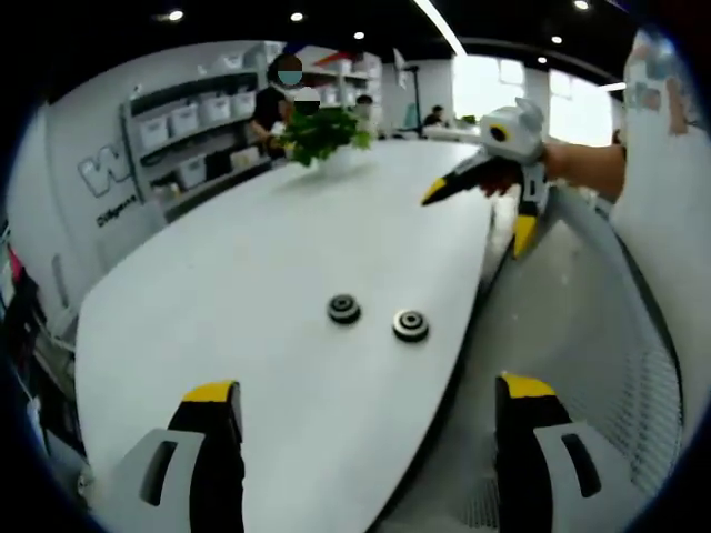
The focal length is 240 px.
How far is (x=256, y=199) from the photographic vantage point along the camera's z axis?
0.815m

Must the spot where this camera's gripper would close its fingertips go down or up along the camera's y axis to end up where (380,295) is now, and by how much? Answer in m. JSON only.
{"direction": "up", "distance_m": 0.026}

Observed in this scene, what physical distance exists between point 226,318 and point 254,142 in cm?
280.8

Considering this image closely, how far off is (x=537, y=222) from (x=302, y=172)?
1044 mm

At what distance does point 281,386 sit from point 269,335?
8.4 centimetres

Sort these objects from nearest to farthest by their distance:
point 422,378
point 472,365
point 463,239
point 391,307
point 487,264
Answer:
1. point 422,378
2. point 472,365
3. point 391,307
4. point 487,264
5. point 463,239

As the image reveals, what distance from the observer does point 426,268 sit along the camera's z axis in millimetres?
383

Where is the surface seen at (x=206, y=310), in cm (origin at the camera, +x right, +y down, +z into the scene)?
(-28.1, 6.6, 35.2)

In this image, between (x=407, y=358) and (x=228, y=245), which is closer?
(x=407, y=358)

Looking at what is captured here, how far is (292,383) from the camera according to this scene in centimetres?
24.3

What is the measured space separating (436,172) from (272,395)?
892 millimetres

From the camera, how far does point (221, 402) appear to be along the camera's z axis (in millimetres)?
72

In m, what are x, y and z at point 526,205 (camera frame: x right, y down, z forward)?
(0.215, -0.089, 0.250)

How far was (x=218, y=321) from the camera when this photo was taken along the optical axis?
1.081 ft

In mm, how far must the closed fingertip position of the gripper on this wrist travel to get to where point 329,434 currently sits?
135

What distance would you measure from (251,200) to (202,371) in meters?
0.728

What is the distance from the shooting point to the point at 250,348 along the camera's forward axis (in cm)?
28.6

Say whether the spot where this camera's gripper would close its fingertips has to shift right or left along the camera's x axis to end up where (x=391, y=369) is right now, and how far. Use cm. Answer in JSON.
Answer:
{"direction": "right", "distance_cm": 2.8}

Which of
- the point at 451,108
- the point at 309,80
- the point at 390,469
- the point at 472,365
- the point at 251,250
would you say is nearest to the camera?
the point at 390,469

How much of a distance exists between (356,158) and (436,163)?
17.33 inches

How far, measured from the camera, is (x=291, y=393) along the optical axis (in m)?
0.233

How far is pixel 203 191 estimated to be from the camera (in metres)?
2.023

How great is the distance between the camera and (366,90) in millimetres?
3210

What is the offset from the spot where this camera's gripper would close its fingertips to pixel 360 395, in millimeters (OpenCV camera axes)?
(-7, 71, 112)

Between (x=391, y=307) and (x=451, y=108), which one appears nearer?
(x=391, y=307)

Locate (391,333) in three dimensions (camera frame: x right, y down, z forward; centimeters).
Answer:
(3.5, 7.5, 28.9)

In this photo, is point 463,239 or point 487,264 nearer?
point 487,264
